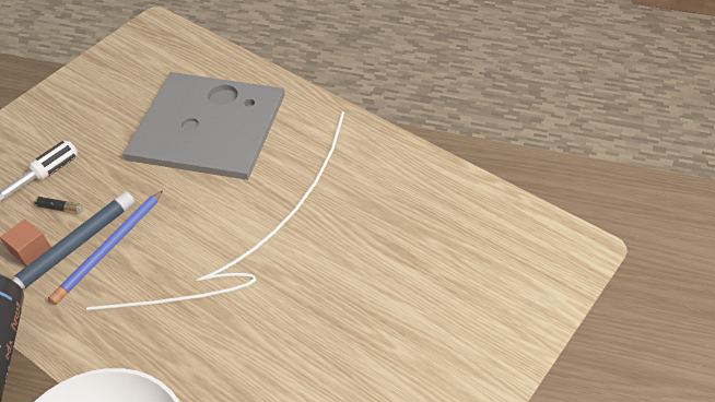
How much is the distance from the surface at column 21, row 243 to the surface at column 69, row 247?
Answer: Approximately 4.0 cm.
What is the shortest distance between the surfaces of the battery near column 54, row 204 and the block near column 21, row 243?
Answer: Approximately 3.1 cm.
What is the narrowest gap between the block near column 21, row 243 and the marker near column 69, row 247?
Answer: Approximately 0.5 cm.
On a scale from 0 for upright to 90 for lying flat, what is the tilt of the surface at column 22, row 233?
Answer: Approximately 90°.
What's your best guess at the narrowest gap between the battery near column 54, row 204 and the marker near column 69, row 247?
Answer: Approximately 1.9 cm.
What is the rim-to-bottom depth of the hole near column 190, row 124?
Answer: Approximately 0.4 cm.
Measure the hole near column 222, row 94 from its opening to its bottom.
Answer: Approximately 0.7 cm.
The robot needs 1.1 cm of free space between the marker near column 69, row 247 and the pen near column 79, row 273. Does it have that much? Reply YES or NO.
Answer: NO.
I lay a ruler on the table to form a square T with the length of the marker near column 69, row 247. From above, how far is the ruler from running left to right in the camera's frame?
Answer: Approximately 43°.
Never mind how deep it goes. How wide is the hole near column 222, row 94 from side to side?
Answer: Approximately 3.2 cm.
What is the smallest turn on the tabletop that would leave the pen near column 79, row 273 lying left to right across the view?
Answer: Approximately 58°.
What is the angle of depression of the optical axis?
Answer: Approximately 50°.
